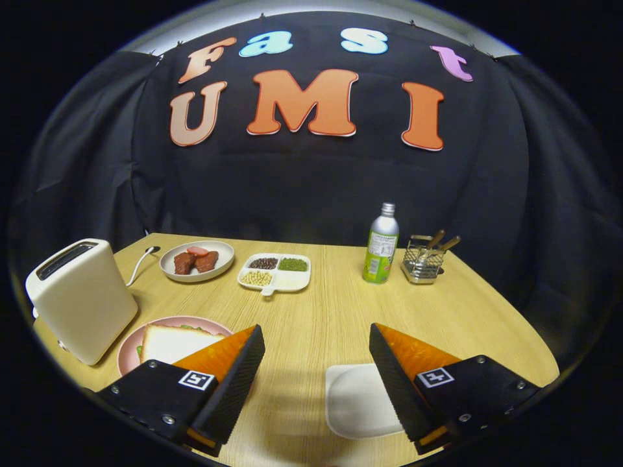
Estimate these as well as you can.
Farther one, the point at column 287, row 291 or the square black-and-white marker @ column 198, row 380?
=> The point at column 287, row 291
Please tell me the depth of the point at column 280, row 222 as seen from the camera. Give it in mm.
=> ~792 millimetres
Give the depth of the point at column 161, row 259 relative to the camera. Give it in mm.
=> ~465 millimetres
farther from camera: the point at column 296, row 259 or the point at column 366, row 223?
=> The point at column 366, row 223
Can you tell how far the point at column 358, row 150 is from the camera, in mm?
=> ~649 millimetres
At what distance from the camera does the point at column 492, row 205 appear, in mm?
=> ~609 millimetres
